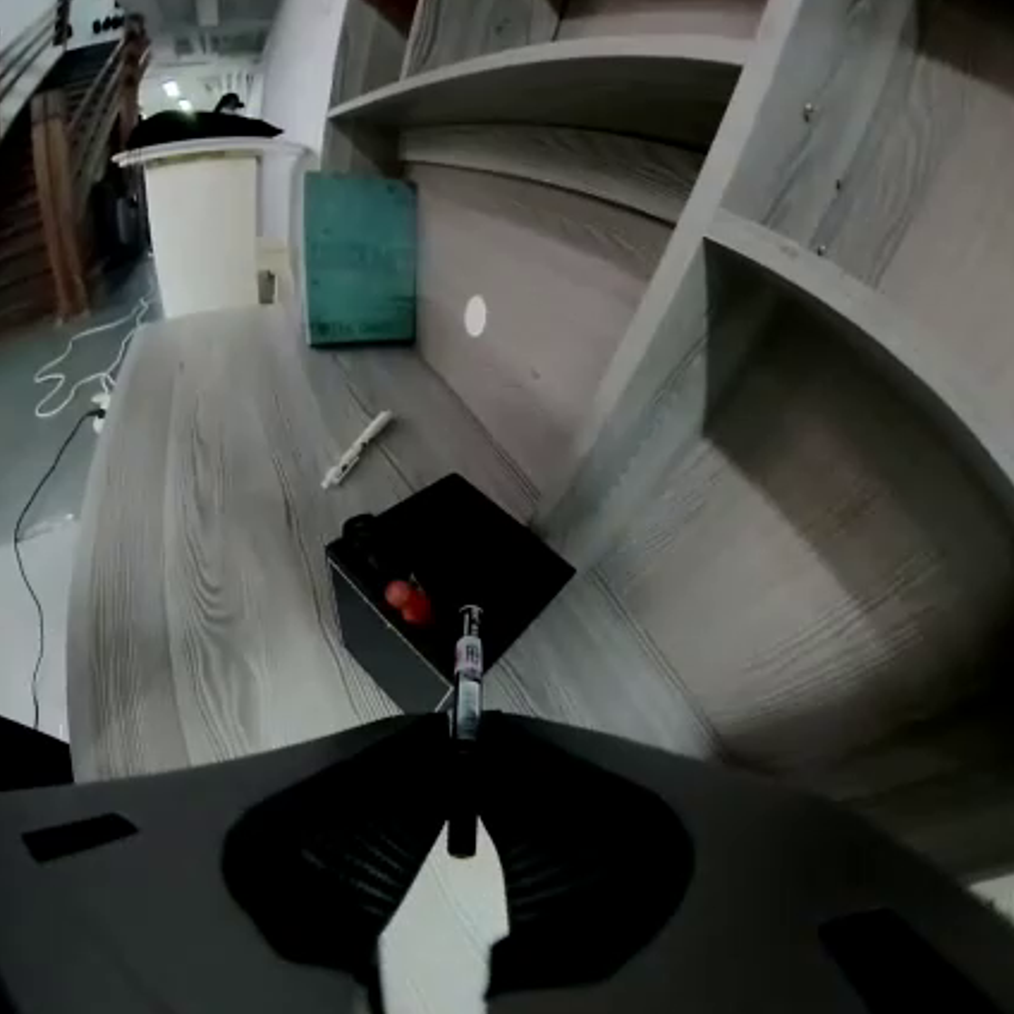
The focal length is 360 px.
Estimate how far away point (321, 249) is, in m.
0.406
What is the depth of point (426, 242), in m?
0.437
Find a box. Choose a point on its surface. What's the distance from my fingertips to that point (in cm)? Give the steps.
Where the fingertips would meet: at (442, 710), depth ≈ 10.7 cm
Box: at (446, 541), depth ≈ 17.4 cm
Forward = object depth − fingertip depth = 17.4 − 10.7 = 6.7 cm
Right of the fingertips ≈ -0.2 cm
Down from the fingertips ≈ -5.2 cm
Distance = √(forward² + right² + down²) = √(6.7² + (-0.2)² + (-5.2)²) = 8.5 cm
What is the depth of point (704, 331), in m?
0.126
